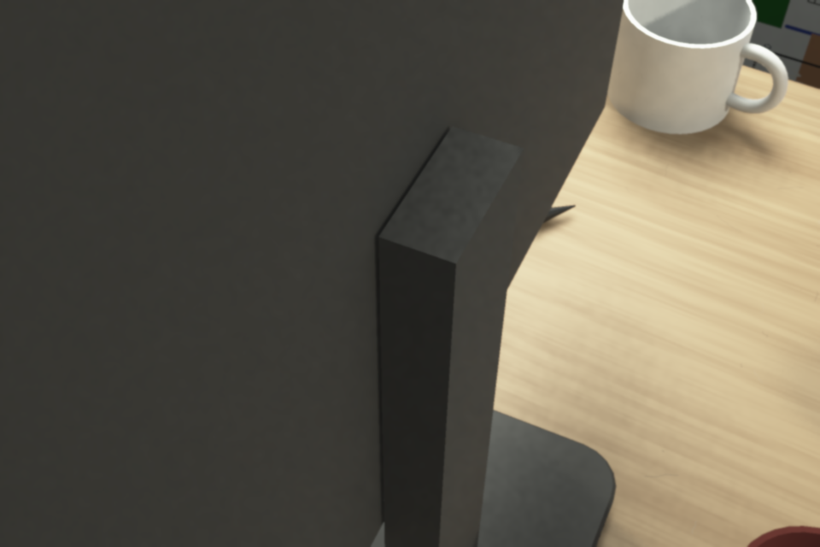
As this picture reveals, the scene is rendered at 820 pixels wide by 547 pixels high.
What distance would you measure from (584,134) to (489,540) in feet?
0.744

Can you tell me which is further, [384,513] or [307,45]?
[384,513]

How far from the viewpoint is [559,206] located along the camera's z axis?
0.725 metres

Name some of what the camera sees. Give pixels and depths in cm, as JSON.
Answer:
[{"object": "mug", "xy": [685, 73], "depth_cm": 73.4}]

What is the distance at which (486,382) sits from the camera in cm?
42.0

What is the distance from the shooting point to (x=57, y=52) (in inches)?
6.24

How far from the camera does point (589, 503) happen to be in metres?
0.565

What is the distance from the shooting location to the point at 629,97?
30.41 inches

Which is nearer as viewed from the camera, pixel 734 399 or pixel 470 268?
pixel 470 268

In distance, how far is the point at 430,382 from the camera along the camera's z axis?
1.185ft

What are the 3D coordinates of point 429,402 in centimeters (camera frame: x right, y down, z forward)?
(0.7, 4.4, 37.0)

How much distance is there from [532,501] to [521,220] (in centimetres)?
15.3

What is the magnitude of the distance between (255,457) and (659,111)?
546 millimetres

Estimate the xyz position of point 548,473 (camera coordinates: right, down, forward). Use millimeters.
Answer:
(74, 107, 577)

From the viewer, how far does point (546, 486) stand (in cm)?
57.1

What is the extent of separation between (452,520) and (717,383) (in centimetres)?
24.3

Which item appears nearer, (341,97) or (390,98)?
(341,97)

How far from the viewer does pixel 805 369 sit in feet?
2.087
